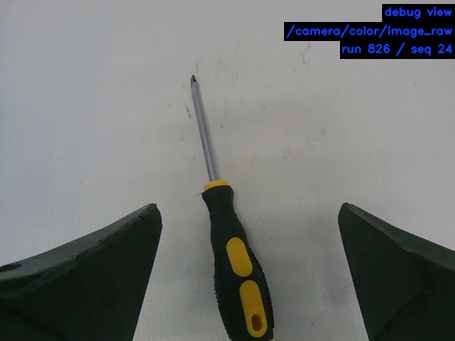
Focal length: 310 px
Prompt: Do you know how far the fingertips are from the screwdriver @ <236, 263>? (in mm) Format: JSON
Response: {"result_mm": 43}

